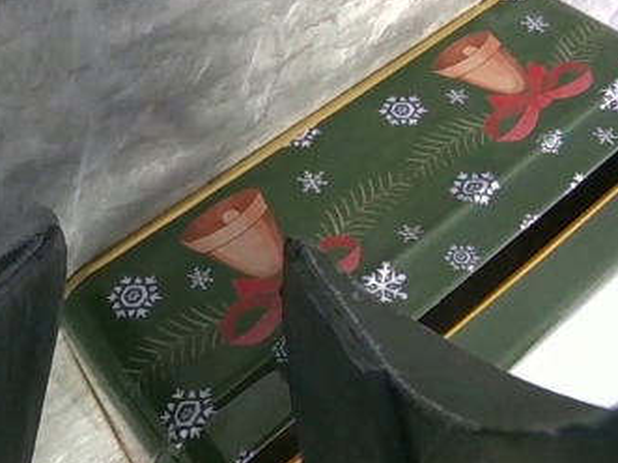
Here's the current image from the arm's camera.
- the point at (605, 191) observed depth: 20.0 cm.
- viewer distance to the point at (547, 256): 18.5 cm.
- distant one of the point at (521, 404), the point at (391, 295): The point at (391, 295).
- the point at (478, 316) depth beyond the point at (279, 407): 2.8 cm.
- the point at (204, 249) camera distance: 16.2 cm.
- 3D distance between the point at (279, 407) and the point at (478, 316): 5.4 cm.
